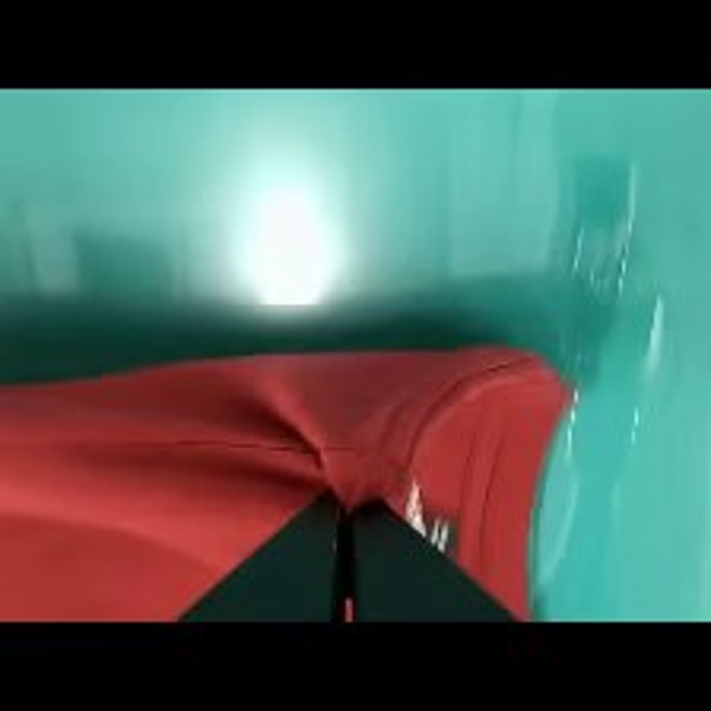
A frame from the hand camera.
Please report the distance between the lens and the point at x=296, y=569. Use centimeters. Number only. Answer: 12
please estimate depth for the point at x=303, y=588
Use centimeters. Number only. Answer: 11
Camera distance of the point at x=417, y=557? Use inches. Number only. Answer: 5
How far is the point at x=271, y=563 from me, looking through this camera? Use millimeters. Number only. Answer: 122
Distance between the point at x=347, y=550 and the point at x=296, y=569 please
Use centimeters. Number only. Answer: 3
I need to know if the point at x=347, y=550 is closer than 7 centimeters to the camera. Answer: no
